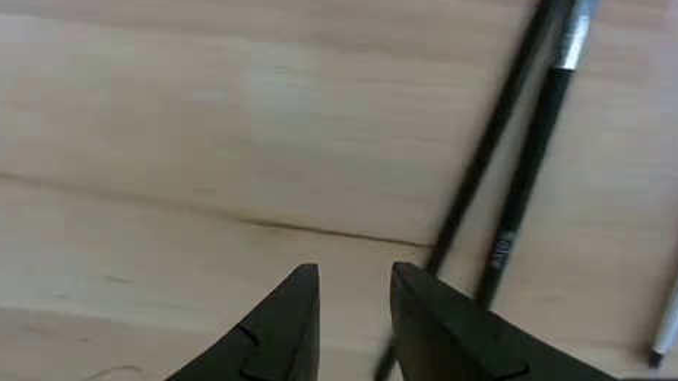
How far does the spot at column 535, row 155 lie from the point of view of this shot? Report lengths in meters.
Around 0.129 meters
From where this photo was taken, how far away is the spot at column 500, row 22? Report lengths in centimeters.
Around 12.2 centimeters
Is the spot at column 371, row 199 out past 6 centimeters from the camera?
Yes
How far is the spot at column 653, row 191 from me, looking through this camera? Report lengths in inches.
Around 5.3 inches
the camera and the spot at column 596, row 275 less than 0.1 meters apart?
No
